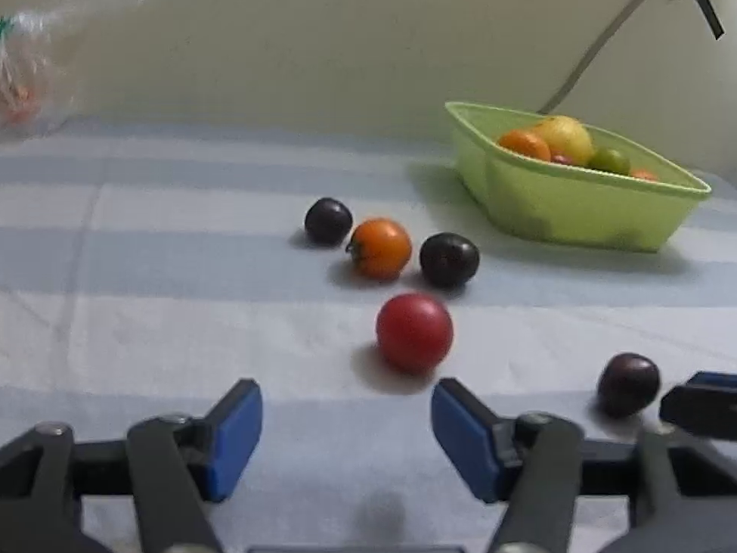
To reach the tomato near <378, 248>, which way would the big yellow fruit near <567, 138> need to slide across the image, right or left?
Left.
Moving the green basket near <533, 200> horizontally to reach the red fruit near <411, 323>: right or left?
Left.
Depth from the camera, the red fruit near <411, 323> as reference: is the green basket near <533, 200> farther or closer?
Farther.
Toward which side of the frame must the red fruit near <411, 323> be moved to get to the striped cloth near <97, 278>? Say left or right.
Left.
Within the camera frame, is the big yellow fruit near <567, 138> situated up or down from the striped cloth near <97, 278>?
Up.
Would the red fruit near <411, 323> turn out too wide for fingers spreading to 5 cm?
No.
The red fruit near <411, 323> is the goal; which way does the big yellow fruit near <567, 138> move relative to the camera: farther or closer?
Closer.
